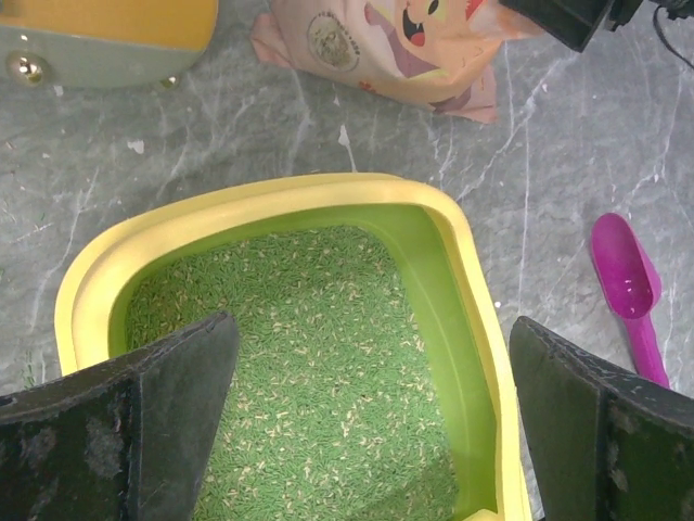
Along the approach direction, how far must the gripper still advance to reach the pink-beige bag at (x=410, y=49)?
30.8 centimeters
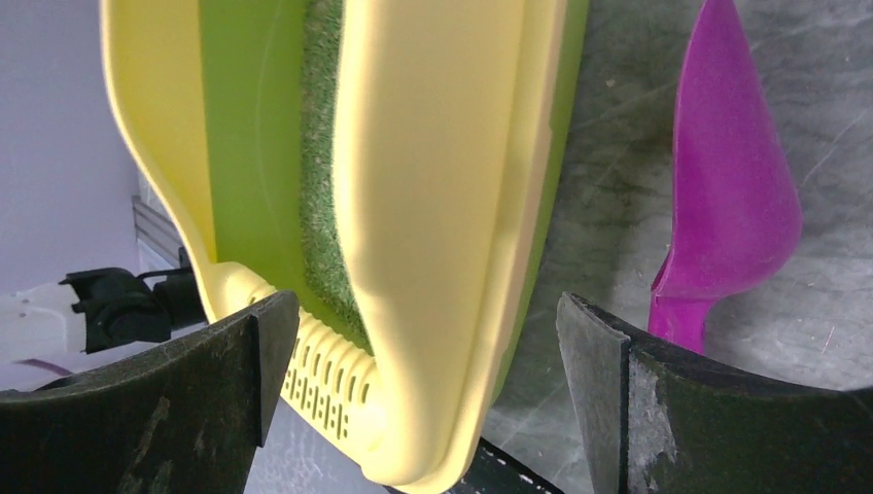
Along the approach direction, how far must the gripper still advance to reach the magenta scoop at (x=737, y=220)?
2.4 centimeters
